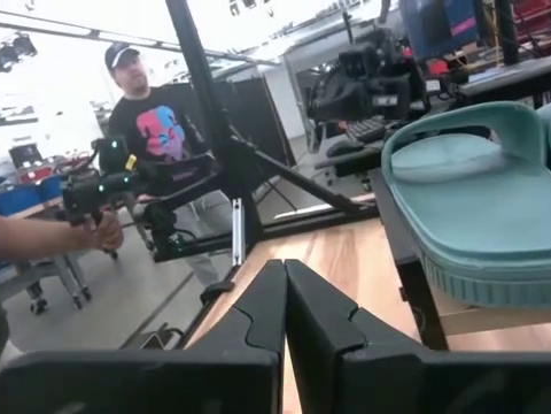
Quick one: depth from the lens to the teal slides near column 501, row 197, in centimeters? Roughly 23.3 centimeters
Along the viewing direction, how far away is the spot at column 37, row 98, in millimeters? Roughly 3762 millimeters
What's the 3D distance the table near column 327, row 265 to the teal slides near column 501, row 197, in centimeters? Roughly 40.2 centimeters
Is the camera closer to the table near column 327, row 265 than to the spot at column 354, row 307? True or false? False
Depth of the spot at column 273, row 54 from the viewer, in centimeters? Roughly 483.8 centimeters
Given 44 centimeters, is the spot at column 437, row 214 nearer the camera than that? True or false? True
